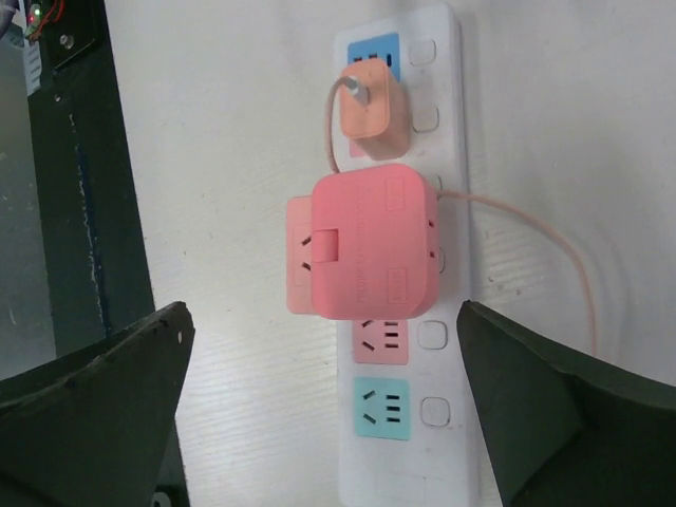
viewer distance to the white power strip located at [450, 454]: 24.1 centimetres
depth gap pixel [232, 355] vs pixel [525, 224]: 7.1 centimetres
camera-to-pink plug located at [368, 243] distance: 18.8 centimetres
pixel [472, 459] distance to camera: 24.1 centimetres
